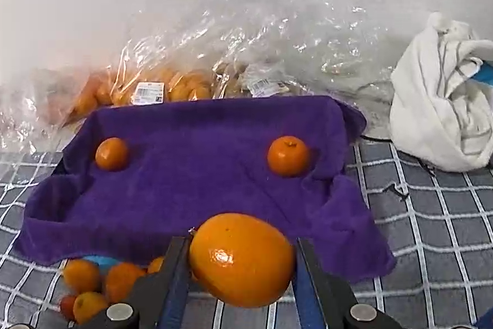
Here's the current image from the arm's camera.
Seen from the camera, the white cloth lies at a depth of 12.0 in.
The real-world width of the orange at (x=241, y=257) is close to 1.4 in.
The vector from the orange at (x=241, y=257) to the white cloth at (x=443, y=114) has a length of 11.8 in.
